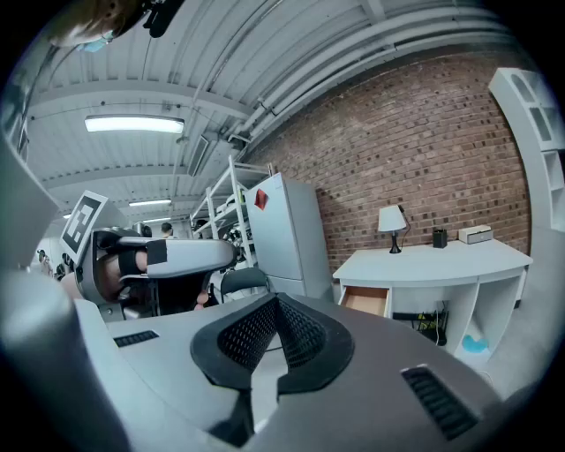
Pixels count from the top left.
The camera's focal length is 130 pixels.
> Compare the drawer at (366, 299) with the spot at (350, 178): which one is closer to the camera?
The nearer to the camera, of the drawer at (366, 299) and the spot at (350, 178), is the drawer at (366, 299).
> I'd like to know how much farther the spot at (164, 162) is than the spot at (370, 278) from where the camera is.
Measured from the camera, the spot at (164, 162) sits behind the spot at (370, 278) by 52 inches.
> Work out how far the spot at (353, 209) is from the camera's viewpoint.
The distance from the camera to the spot at (353, 209) is 46 inches.
